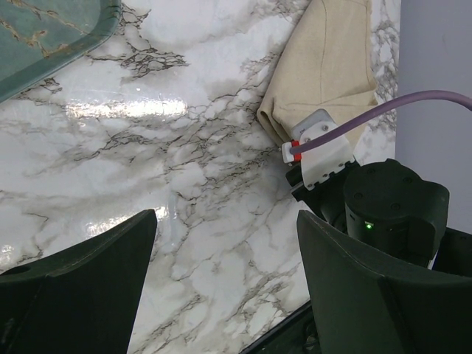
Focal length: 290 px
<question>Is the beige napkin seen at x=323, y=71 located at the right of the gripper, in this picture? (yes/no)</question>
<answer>Yes</answer>
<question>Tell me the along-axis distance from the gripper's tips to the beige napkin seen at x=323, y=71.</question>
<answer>Around 33.2cm</answer>
